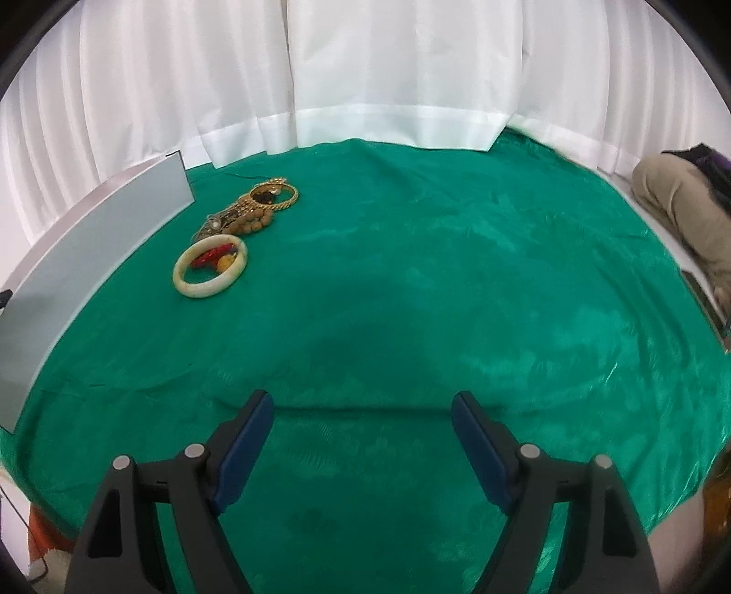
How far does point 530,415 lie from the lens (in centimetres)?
13.2

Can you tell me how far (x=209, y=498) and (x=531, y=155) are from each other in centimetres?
71.5

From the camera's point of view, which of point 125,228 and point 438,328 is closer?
point 438,328

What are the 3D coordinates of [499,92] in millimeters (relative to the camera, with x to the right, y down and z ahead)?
(277, -447, 382)

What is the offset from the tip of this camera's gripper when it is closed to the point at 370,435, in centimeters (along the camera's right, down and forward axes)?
(0.3, 2.5, 0.5)

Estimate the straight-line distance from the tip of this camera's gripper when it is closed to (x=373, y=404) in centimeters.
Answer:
2.1

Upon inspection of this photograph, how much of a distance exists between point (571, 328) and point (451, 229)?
0.144 m

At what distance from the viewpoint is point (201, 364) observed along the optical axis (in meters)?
0.168

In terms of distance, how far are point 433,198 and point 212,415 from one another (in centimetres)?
29.8

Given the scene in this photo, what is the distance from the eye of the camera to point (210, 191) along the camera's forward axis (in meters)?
0.410

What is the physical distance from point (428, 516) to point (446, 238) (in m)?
0.221

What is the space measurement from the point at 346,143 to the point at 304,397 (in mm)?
503

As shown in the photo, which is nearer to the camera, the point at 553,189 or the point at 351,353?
the point at 351,353

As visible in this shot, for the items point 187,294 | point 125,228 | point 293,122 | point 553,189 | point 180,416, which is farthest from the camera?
point 293,122

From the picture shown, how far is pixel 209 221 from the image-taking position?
11.02 inches

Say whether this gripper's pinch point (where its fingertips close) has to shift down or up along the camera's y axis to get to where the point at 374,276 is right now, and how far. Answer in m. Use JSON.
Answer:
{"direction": "up", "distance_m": 0.066}

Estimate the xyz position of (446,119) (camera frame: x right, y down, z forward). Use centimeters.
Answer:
(16.2, -37.4, 42.7)

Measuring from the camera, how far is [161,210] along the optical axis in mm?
329

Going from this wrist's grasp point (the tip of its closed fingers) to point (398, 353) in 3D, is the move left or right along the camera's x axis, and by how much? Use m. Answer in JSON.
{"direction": "right", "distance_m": 0.021}

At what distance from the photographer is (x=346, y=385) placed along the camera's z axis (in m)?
0.155

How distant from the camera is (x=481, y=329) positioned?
0.174 metres

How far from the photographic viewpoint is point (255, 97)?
0.430 m

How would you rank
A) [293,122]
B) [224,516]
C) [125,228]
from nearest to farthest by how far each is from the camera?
[224,516], [125,228], [293,122]

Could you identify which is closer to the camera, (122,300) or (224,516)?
(224,516)

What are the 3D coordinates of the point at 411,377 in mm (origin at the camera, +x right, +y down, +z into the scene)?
(28, 35, 156)

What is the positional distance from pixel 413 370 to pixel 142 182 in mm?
424

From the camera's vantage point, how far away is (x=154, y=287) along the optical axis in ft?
0.772
